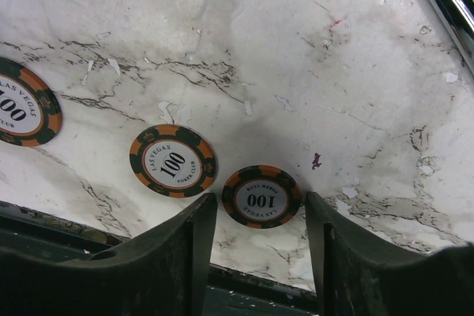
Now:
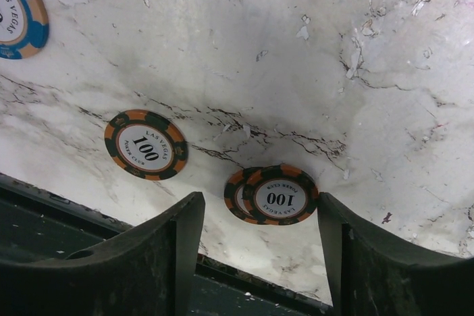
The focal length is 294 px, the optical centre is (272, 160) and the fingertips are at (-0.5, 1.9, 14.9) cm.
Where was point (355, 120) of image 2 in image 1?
[233, 30]
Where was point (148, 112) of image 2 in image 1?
out of view
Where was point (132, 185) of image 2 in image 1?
[16, 158]
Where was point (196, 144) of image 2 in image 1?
[66, 92]
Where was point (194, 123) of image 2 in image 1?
[52, 65]
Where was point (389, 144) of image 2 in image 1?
[285, 58]
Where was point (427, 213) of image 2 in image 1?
[361, 148]
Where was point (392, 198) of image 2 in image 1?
[313, 133]
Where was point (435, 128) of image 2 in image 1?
[333, 26]
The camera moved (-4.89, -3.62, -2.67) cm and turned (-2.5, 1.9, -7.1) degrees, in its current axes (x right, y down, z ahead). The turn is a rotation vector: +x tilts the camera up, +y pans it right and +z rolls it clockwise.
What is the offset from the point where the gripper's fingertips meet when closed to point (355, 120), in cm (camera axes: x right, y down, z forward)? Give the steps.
Match in image 1: (233, 30)
Lens distortion: small
Corrected for the turn = (233, 30) rotated by (2.5, -1.9, 7.1) degrees = (240, 9)
Parallax in x = 240 - 355 = -115 px
Pixels from centre = 240 - 272 = -32 px
Depth = (focal length · move right - pixels from centre · move ahead) / parallax = (294 · (-4.89) - (-32) · (-2.67)) / (-115) = (-1437.66 - 85.44) / (-115) = -1523.1 / (-115) = 13.2 cm
Right of the camera = (x - centre x) · depth / focal length = (355 - 272) · 13.2 / 294 = 3.7 cm
Down from the camera = (y - centre y) · depth / focal length = (120 - 160) · 13.2 / 294 = -1.8 cm
Offset = (right, down, depth) - fingertips = (3.7, -1.8, 13.2) - (-0.5, 1.9, 14.9) = (4.2, -3.7, -1.7) cm
Between the fingers? no
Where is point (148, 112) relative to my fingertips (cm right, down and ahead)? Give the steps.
Match in image 1: out of view, so can't triangulate
Depth ≈ 13.4 cm
Right of the camera = (x - centre x) · depth / focal length = (148 - 272) · 13.4 / 294 = -5.7 cm
Down from the camera = (y - centre y) · depth / focal length = (112 - 160) · 13.4 / 294 = -2.2 cm
Offset = (right, down, depth) - fingertips = (-5.7, -2.2, 13.4) - (-0.5, 1.9, 14.9) = (-5.2, -4.1, -1.5) cm
Between the fingers? no
